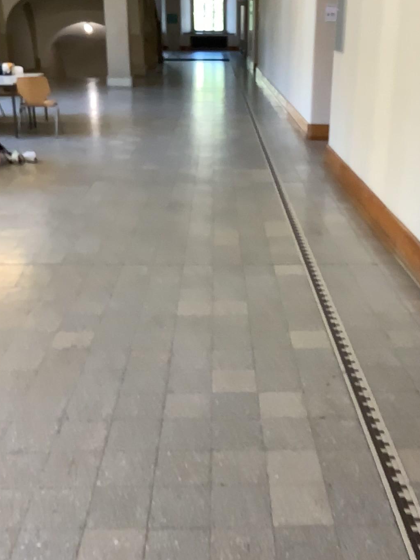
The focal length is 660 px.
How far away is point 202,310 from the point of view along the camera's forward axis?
3.68 meters

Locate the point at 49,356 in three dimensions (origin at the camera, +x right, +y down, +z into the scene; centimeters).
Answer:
(-76, 36, 319)

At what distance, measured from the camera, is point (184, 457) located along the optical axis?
8.13 ft

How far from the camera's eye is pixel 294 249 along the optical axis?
458cm

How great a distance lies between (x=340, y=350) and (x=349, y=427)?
2.14 feet

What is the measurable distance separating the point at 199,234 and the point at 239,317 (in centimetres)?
143

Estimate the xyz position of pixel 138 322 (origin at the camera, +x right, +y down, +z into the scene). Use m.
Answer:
(-0.38, 0.23, 3.53)

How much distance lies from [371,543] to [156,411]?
1040 mm

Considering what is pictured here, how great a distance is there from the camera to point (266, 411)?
276cm

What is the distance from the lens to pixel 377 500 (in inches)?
88.3

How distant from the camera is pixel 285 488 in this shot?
2.31 m

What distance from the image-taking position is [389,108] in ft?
15.3

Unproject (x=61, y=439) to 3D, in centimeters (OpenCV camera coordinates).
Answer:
(-57, 61, 259)

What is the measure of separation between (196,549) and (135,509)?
0.27 meters

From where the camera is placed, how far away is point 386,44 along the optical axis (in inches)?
187

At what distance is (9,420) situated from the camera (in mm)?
2711
